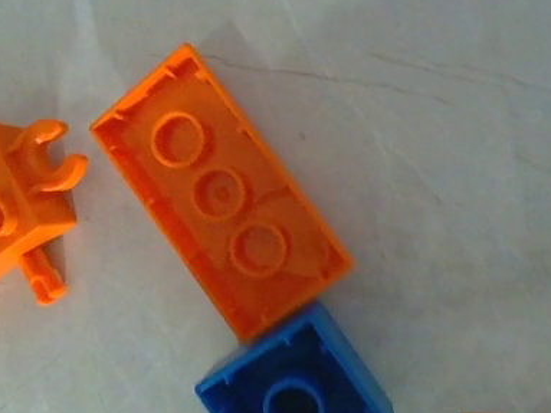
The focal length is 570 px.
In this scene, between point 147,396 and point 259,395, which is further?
point 147,396

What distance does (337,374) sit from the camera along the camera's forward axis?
0.12m

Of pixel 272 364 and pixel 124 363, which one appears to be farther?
pixel 124 363

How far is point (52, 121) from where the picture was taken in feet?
0.45

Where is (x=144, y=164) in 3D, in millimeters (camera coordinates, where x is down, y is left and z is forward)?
(-10, 32, 135)

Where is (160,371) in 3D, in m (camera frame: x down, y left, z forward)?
(0.044, 0.031, 0.147)

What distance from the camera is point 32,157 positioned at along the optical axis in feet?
0.45

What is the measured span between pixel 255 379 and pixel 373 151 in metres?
0.06

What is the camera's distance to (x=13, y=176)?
0.13 m

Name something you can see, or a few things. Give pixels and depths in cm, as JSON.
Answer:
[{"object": "small blue brick", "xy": [297, 403], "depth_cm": 12.3}, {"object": "upturned orange brick", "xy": [220, 229], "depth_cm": 13.3}]

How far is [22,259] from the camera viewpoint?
0.474ft

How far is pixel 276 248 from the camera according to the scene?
131 millimetres

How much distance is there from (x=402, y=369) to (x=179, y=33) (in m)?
0.10

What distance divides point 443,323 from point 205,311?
5.9cm

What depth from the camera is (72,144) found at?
149 millimetres

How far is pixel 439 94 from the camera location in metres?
0.14

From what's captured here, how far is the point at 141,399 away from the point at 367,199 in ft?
0.26
